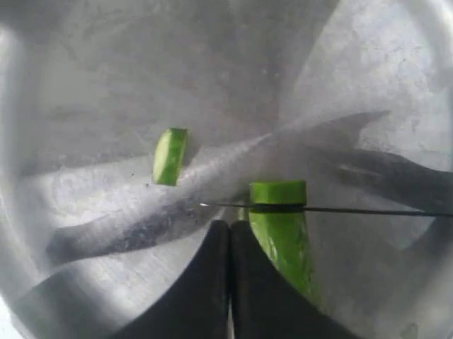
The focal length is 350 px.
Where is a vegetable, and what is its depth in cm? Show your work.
Position in the image: (170, 147)
Edges: (163, 184), (174, 128)
Apparent size = sqrt((174 - 163)**2 + (184 - 128)**2) = 57 px
Real size ~ 2.4 cm
Depth = focal length * real size / apparent size = 350 * 2.4 / 57 = 14.7 cm
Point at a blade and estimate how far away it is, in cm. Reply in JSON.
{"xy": [262, 207], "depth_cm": 14.6}
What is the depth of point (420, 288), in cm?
17.8
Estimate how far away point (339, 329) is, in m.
0.062
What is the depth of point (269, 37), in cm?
17.0
